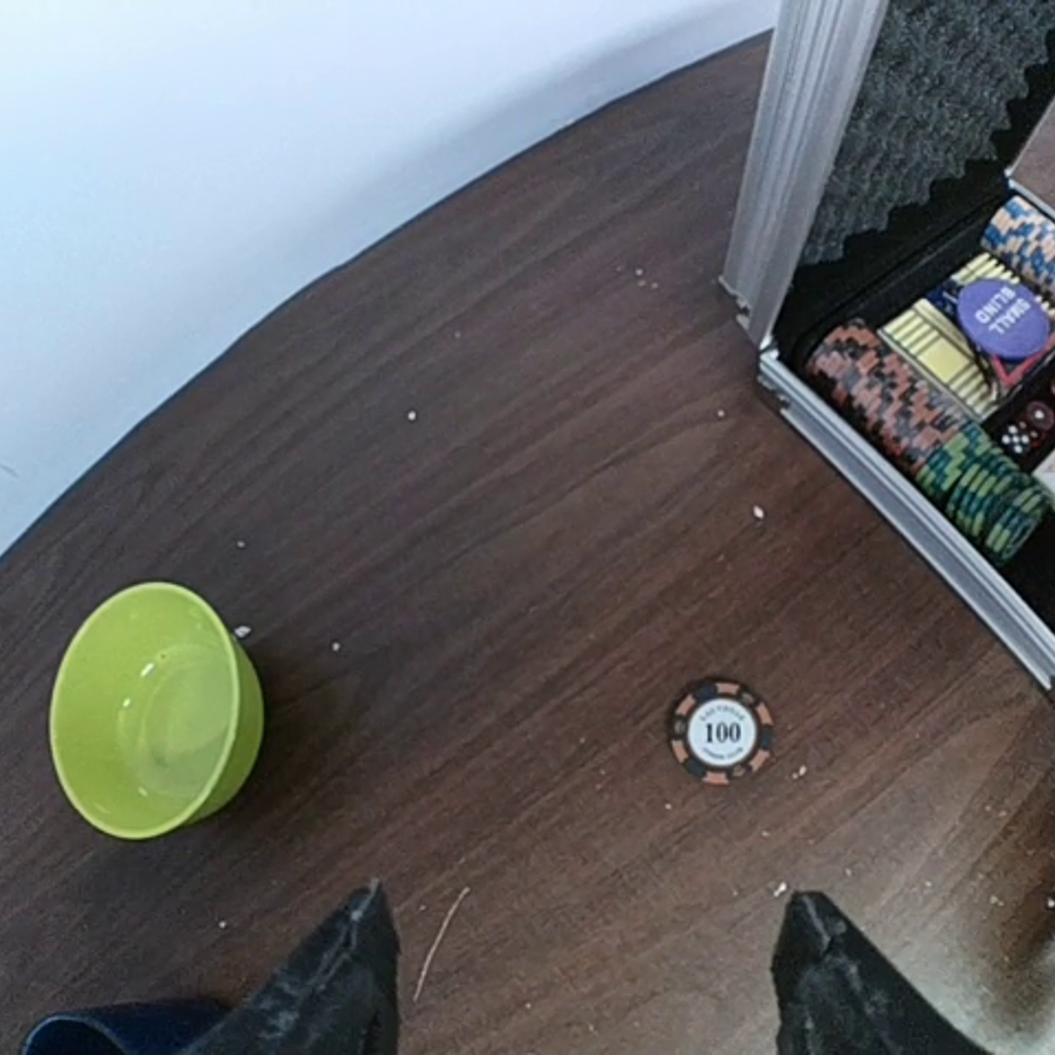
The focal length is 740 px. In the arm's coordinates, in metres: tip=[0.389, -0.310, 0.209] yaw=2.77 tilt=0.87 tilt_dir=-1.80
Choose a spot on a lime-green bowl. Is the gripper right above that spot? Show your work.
Lime-green bowl: at (154, 702)
Spot straight below the gripper: (661, 890)
Offset right in the picture ≈ -0.240 m
Offset up in the picture ≈ 0.072 m
Picture right, in the arm's axes = (cos(yaw), sin(yaw)) = (cos(2.77), sin(2.77)) = (-0.932, 0.363)
Picture up, in the arm's axes = (-sin(yaw), cos(yaw)) = (-0.363, -0.932)
Move = offset right · picture right + offset up · picture up = -0.240 · (-0.932, 0.363) + 0.072 · (-0.363, -0.932) = (0.198, -0.154) m
Goal = tip + move = (0.389, -0.310) + (0.198, -0.154) = (0.587, -0.464) m
Length of the move = √(0.198² + (-0.154)²) = 0.251 m
Lined up (within 0.02 m)? 0.251 ≥ 0.02, so no
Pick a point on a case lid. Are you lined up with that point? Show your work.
Case lid: at (965, 75)
Spot straight below the gripper: (661, 890)
Offset right in the picture ≈ 0.147 m
Offset up in the picture ≈ 0.281 m
Picture right, in the arm's axes = (cos(yaw), sin(yaw)) = (cos(2.77), sin(2.77)) = (-0.932, 0.363)
Picture up, in the arm's axes = (-sin(yaw), cos(yaw)) = (-0.363, -0.932)
Move = offset right · picture right + offset up · picture up = 0.147 · (-0.932, 0.363) + 0.281 · (-0.363, -0.932) = (-0.239, -0.209) m
Goal = tip + move = (0.389, -0.310) + (-0.239, -0.209) = (0.150, -0.519) m
Length of the move = √((-0.239)² + (-0.209)²) = 0.317 m
Lined up (within 0.02 m)? 0.317 ≥ 0.02, so no
